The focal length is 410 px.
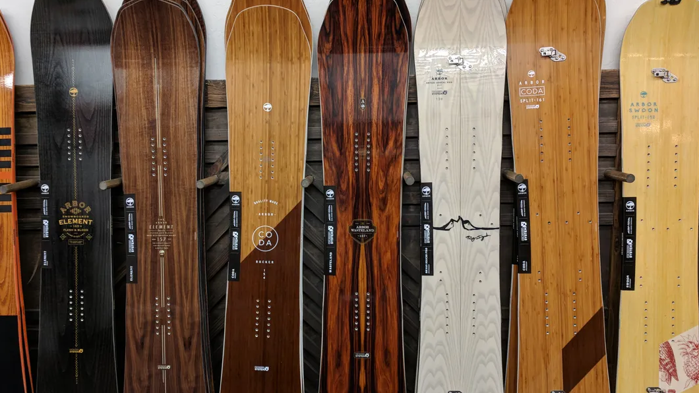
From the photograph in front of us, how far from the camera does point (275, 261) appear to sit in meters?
1.70

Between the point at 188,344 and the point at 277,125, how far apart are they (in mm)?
1000

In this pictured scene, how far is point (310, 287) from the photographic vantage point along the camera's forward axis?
184 centimetres

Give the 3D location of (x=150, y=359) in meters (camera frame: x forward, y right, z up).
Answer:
(1.68, -0.85, -0.69)

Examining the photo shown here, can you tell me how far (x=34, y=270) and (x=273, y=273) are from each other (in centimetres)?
118

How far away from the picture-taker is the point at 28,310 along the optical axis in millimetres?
1842

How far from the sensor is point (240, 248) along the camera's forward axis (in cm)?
170

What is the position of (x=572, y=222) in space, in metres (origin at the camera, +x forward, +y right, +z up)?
(1.69, 0.90, -0.11)

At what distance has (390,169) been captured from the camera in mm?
1693

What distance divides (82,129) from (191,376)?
115cm

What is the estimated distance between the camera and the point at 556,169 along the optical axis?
1691 mm

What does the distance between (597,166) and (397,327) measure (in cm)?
103

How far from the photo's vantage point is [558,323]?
65.9 inches

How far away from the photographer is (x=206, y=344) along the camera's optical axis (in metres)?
1.70

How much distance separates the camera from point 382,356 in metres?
1.68

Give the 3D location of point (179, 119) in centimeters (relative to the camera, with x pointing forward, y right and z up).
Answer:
(172, -73, 33)

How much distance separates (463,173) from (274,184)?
0.78 metres

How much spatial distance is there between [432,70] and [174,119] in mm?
1109
